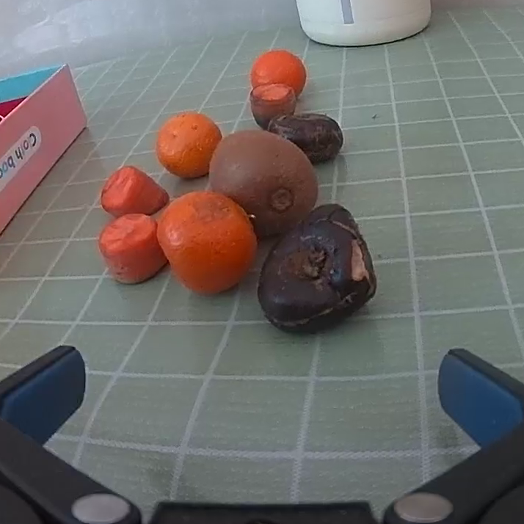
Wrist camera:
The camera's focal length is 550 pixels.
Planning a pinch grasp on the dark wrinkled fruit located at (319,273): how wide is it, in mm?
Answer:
Approximately 45 millimeters.
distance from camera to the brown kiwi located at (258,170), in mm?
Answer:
Roughly 235 millimeters.
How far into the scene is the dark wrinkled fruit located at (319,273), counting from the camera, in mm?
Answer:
I'd say 195 millimeters.
